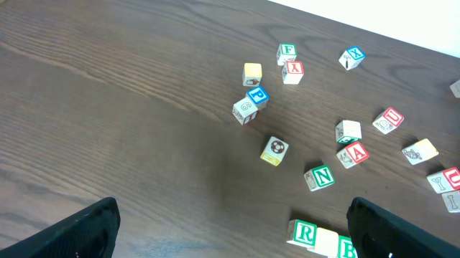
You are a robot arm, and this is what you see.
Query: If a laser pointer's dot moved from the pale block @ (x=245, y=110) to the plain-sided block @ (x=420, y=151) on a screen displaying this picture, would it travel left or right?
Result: Right
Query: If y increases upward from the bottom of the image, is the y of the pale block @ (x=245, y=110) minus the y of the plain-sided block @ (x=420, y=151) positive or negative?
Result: Positive
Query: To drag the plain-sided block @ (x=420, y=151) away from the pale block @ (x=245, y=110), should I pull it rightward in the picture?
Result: Yes
